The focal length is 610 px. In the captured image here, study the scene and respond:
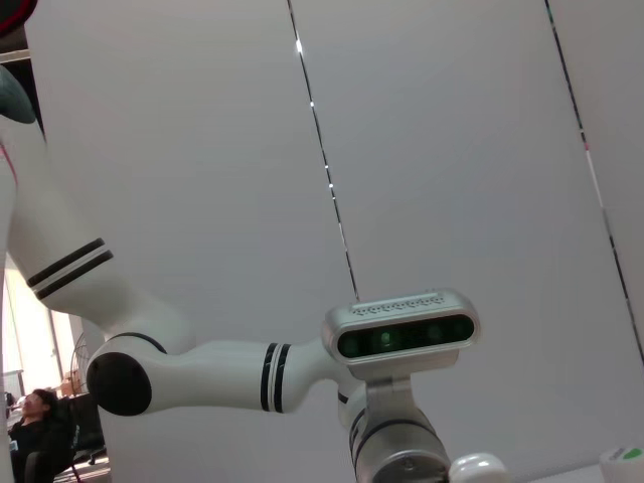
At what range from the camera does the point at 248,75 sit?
37.14 inches

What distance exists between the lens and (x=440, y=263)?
0.941 metres

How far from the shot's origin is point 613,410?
942mm

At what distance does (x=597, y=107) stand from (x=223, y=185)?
574mm

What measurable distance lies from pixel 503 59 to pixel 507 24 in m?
0.056

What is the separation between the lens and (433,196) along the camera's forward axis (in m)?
0.946

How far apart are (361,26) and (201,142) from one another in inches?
12.08

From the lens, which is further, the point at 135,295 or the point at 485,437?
the point at 485,437

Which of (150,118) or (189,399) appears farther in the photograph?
(150,118)

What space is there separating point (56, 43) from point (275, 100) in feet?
1.110

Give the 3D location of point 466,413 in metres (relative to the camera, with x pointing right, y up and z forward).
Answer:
(0.208, -0.257, 0.928)

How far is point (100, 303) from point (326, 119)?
1.580 ft

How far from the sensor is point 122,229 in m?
0.914

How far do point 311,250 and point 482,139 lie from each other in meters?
0.318

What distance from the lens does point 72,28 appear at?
0.934m

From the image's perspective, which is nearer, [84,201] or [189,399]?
[189,399]

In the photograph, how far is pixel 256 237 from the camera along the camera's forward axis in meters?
0.928

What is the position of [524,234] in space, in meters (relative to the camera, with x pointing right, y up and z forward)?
(0.304, 0.013, 0.950)

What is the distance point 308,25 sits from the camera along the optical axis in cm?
95.0

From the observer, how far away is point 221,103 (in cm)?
94.0

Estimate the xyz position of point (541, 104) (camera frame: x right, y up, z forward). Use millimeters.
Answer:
(332, 218, 959)
